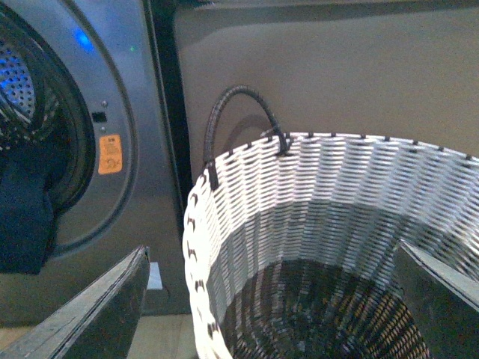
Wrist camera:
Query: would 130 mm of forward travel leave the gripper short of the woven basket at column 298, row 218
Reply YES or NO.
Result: YES
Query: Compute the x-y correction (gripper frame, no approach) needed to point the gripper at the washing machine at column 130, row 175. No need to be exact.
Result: 148 mm left, 112 mm down
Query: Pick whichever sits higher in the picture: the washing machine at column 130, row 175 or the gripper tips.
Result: the washing machine at column 130, row 175
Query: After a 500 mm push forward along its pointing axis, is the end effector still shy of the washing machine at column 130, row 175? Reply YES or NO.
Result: NO
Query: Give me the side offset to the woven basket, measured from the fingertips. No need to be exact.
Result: 68 mm right
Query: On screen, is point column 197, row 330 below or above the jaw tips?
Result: below
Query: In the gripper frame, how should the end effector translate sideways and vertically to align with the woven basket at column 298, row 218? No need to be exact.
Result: 68 mm right, 166 mm down
